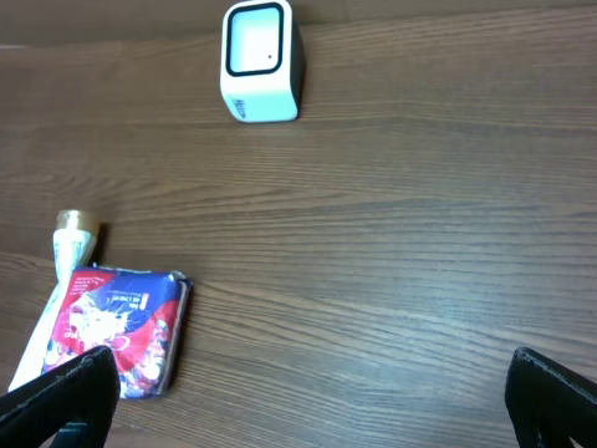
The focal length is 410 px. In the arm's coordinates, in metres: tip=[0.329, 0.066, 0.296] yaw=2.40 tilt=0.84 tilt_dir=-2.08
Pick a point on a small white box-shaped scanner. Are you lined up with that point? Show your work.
Small white box-shaped scanner: pixel (261, 70)
Going straight down, the gripper lands at: (393, 379)
Error right in the image ~ -0.122 m
Error up in the image ~ 0.333 m
Image right, in the arm's axes = (cos(yaw), sin(yaw)) = (cos(2.40), sin(2.40)) = (-0.737, 0.675)
Image up, in the arm's axes = (-sin(yaw), cos(yaw)) = (-0.675, -0.737)
Move = error right * image right + error up * image up = -0.122 * (-0.737, 0.675) + 0.333 * (-0.675, -0.737) = (-0.135, -0.328) m
Goal = tip + move = (0.329, 0.066) + (-0.135, -0.328) = (0.194, -0.262) m
Length of the move = sqrt((-0.135)**2 + (-0.328)**2) = 0.355 m
Lined up (within 0.02 m)? 0.355 >= 0.02, so no
